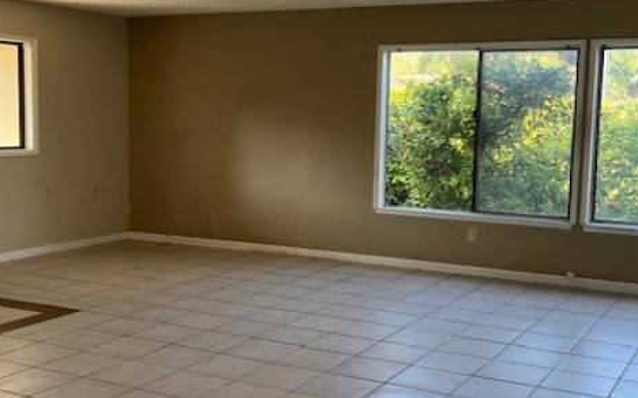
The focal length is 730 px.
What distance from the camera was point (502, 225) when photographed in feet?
20.5

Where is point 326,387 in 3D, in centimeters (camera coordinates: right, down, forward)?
(4, 95, 371)

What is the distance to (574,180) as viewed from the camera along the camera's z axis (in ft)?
19.5

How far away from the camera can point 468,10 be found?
20.5 feet

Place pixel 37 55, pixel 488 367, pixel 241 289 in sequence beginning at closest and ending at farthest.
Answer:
pixel 488 367 < pixel 241 289 < pixel 37 55

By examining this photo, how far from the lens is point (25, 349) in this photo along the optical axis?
4.27 meters

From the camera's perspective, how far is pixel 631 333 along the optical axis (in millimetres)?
4700

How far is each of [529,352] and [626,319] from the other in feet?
3.76

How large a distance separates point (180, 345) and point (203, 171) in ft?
11.6

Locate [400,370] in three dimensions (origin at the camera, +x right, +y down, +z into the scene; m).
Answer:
(0.44, 0.93, 3.99)

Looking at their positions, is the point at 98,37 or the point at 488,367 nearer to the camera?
the point at 488,367

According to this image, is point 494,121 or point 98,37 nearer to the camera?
point 494,121

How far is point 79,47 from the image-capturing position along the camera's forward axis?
7.34 m

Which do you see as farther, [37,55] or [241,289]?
[37,55]

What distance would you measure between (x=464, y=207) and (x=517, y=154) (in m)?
0.68

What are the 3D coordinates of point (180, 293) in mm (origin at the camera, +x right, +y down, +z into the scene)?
(-1046, 717, 5618)

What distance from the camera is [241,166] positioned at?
748 centimetres

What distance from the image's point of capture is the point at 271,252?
732cm

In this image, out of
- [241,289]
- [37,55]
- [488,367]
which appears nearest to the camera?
[488,367]

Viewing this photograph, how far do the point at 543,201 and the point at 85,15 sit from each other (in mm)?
4797

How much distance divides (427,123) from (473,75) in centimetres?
61

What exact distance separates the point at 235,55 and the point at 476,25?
2495 millimetres

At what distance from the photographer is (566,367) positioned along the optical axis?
404 centimetres
